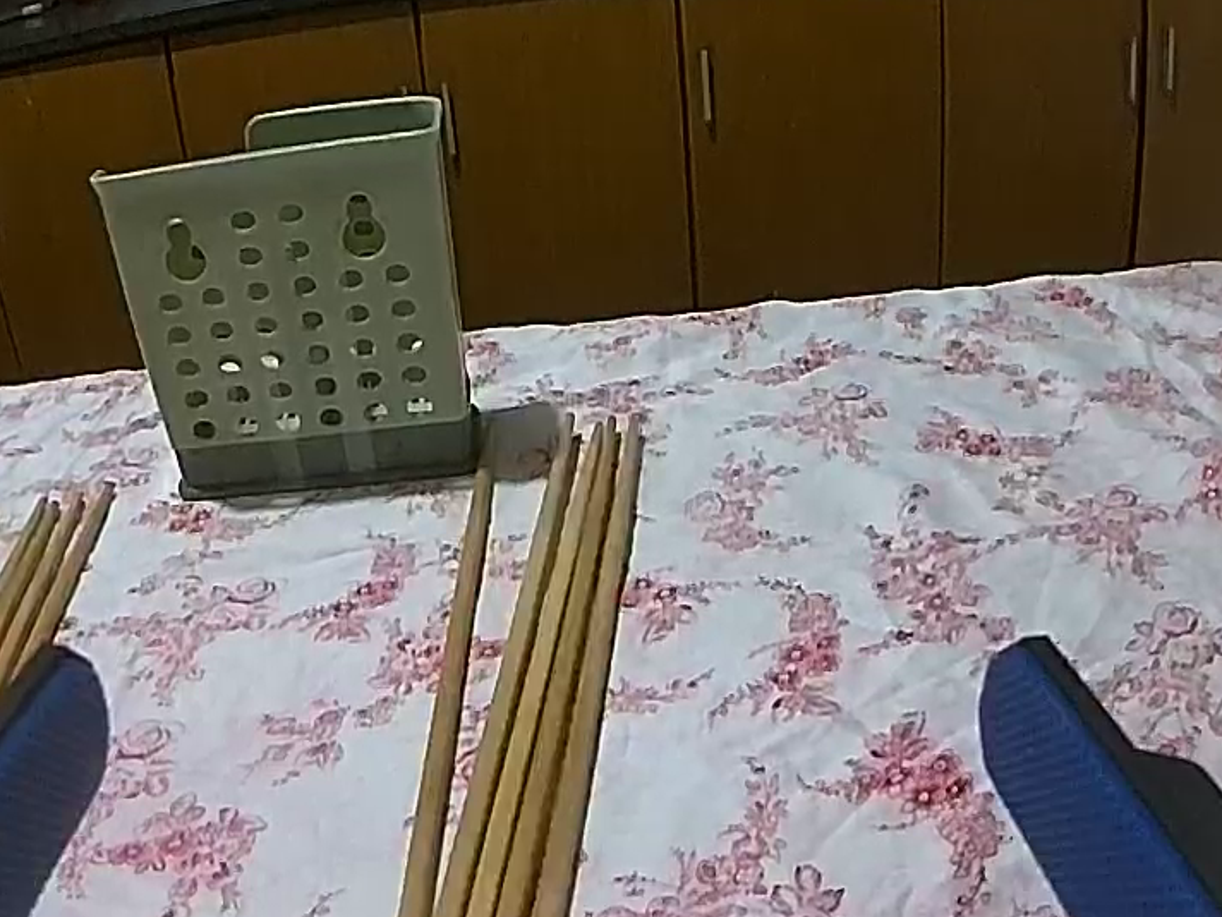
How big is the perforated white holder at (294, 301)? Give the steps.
Real size ≈ 15.6 cm
Edges: (262, 115), (304, 486)
Apparent size = sqrt((304 - 262)^2 + (486 - 115)^2) = 373 px
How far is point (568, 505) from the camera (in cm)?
39.9
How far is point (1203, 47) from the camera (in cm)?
150.6
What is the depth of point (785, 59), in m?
1.517
